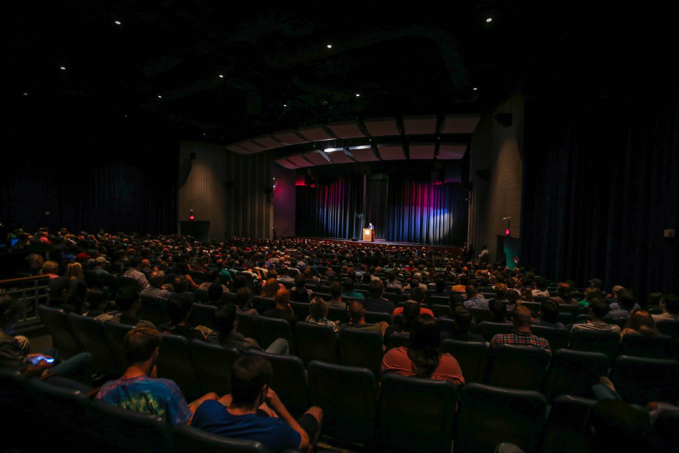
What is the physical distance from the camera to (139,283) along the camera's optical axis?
6.00 meters

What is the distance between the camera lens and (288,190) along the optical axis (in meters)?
28.7

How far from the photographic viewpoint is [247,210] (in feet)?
76.7

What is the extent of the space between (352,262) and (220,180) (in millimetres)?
13891

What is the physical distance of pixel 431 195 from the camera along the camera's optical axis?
26.7 meters

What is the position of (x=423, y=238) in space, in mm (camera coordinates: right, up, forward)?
(6832, -992, 26922)

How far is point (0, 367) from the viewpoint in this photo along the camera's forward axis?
2.22 m

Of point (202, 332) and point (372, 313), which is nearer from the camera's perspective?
point (202, 332)

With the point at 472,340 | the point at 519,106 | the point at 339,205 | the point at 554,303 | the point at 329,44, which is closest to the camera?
the point at 472,340

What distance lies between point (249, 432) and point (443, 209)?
26.0 m

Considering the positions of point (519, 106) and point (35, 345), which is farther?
point (519, 106)

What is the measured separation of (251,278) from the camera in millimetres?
7223

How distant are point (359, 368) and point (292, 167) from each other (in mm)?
24510

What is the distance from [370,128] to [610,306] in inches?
455

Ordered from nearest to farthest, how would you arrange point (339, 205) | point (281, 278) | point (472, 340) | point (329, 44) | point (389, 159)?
point (472, 340)
point (281, 278)
point (329, 44)
point (389, 159)
point (339, 205)

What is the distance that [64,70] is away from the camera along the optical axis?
1067 centimetres

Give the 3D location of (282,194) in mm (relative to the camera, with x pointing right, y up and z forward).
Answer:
(-4819, 2677, 28031)

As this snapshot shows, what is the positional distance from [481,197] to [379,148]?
6055mm

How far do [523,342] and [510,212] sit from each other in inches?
430

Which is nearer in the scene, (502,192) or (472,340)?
(472,340)

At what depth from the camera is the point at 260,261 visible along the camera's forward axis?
9766 millimetres

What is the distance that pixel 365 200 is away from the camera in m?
29.3

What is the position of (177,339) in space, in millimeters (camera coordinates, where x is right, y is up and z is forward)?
(-1345, -936, 2754)
